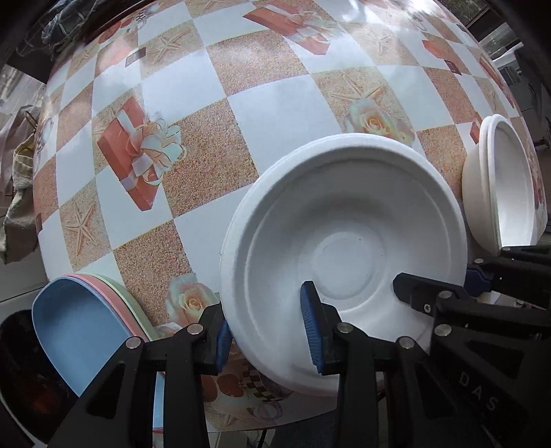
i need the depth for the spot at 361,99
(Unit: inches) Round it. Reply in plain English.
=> The range from the camera to the spot at 361,99 is 5 inches.
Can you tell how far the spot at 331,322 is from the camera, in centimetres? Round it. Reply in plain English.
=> The camera sees the spot at 331,322 at a depth of 8 centimetres.
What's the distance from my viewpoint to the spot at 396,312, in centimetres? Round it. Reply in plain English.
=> From where the picture was taken, the spot at 396,312 is about 11 centimetres away.
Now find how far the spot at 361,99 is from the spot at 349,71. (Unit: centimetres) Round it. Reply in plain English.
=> The estimated distance from the spot at 361,99 to the spot at 349,71 is 3 centimetres.
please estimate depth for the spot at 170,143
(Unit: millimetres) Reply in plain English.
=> The depth of the spot at 170,143 is 121 millimetres.
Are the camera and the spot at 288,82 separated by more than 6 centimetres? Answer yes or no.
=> yes
